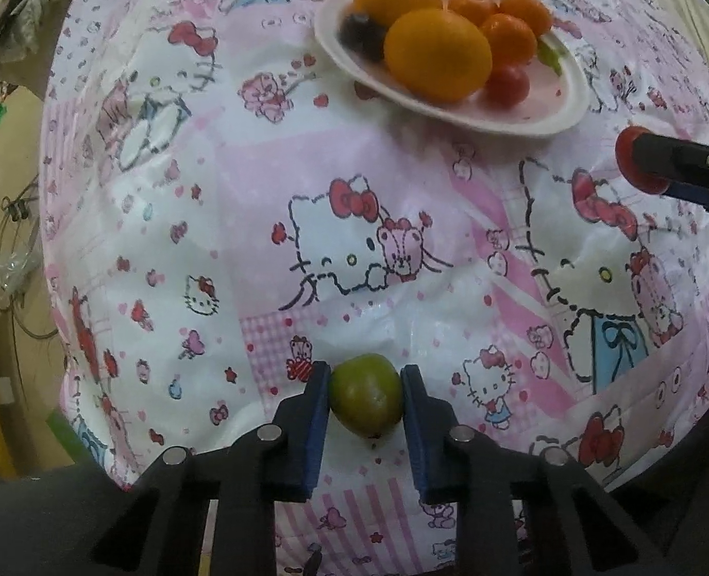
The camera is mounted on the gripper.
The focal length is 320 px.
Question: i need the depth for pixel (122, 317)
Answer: Pixel (122, 317) is at a depth of 12 centimetres.

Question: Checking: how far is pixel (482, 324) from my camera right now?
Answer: The camera depth at pixel (482, 324) is 14 centimetres.

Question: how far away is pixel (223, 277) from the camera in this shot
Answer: The camera depth at pixel (223, 277) is 13 centimetres.

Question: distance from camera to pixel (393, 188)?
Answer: Pixel (393, 188) appears at a camera distance of 15 centimetres.

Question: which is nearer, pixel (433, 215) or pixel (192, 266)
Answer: Measured from the camera, the closer of pixel (433, 215) and pixel (192, 266) is pixel (192, 266).

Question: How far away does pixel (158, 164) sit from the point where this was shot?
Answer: Seen from the camera, pixel (158, 164) lies at a depth of 13 centimetres.

